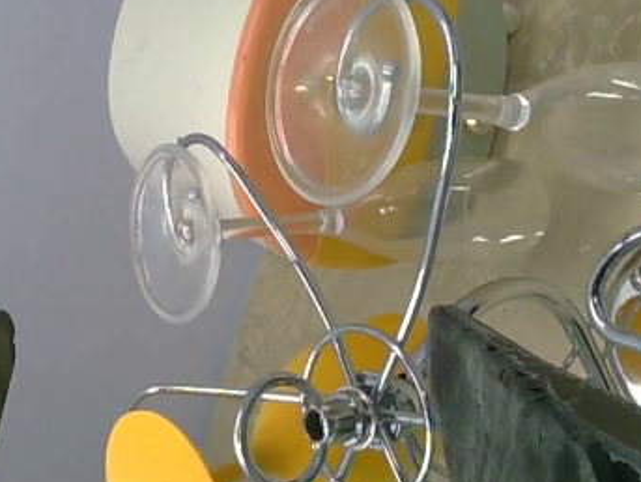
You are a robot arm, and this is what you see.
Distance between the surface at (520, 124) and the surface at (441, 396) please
~0.152 meters.
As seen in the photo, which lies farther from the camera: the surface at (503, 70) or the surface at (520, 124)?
The surface at (503, 70).
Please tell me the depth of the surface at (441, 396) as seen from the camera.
~0.141 meters.
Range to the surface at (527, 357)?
~0.116 meters.
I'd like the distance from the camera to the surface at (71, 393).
~0.719 meters.
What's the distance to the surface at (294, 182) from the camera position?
~0.230 meters.
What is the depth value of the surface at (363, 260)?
~0.493 meters.
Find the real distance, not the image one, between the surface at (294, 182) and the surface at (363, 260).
~0.267 meters.
